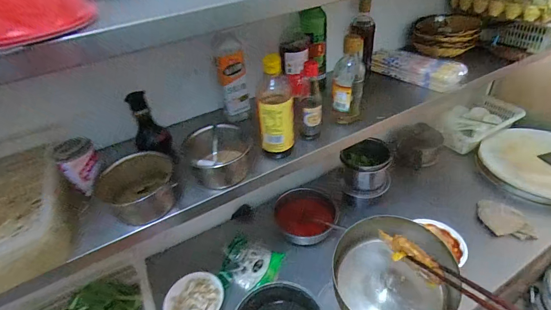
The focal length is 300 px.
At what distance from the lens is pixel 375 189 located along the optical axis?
0.957 meters

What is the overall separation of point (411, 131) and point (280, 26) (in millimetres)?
700

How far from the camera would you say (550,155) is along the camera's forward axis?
40.65 inches

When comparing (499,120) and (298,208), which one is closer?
(298,208)

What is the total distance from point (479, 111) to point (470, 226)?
608 mm

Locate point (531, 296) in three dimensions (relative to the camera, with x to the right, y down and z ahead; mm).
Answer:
(1055, 581, 1255)

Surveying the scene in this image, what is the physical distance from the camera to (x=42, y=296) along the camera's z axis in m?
0.737

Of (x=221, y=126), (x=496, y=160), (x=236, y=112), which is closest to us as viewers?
(x=221, y=126)

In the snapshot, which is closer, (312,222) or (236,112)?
(236,112)

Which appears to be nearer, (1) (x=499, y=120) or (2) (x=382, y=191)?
(2) (x=382, y=191)

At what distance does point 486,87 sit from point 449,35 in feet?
1.864

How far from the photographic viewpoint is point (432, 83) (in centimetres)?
76.3

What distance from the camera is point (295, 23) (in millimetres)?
705

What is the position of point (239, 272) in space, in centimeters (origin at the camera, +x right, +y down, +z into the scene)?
(-9.9, 32.4, 84.0)

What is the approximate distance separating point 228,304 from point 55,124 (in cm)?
57.1

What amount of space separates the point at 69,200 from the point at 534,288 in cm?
165.6

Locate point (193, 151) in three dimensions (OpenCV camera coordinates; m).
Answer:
(-0.164, -0.007, 0.607)

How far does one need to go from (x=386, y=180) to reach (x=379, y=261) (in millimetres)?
492

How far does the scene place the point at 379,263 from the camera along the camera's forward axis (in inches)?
20.53

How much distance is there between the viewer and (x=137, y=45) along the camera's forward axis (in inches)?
24.39

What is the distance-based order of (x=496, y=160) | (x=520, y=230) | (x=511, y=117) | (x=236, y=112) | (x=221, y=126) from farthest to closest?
(x=511, y=117) → (x=496, y=160) → (x=520, y=230) → (x=236, y=112) → (x=221, y=126)

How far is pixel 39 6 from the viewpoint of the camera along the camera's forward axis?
0.334 metres

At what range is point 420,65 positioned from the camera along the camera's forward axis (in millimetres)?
805
